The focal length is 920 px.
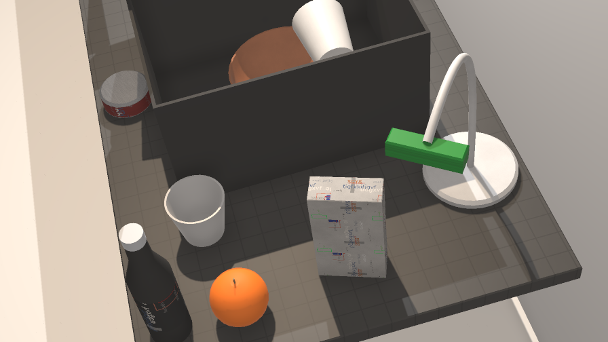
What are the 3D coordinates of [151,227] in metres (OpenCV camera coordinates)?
(-0.232, 0.086, 1.395)

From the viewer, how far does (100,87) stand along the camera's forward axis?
159.6 cm

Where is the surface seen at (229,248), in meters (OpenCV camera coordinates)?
(-0.110, 0.115, 1.357)

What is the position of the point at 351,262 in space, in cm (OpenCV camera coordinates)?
(6.6, 12.8, 127.7)

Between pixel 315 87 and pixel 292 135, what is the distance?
0.315 ft

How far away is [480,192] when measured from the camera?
135.4 cm

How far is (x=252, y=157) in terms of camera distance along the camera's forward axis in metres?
1.378

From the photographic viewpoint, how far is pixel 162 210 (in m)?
1.414

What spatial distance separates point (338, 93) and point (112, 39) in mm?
542

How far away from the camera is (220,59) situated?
160.6 centimetres

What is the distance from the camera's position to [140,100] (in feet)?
5.000

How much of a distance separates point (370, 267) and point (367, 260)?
1.6 centimetres

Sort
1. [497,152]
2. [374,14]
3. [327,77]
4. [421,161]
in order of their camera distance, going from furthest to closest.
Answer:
[374,14], [497,152], [327,77], [421,161]

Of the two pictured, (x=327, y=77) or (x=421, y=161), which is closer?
(x=421, y=161)

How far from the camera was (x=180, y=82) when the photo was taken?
1580mm

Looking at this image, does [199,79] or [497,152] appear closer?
[497,152]

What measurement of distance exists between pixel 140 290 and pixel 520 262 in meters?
0.530

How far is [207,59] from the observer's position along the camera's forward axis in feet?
5.268

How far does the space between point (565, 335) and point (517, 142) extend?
0.439m

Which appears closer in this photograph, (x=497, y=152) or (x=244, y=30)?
(x=497, y=152)

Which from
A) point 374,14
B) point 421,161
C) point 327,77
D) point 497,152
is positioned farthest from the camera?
point 374,14

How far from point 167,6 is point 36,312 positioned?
1.224 meters

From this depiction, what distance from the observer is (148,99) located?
1545 mm
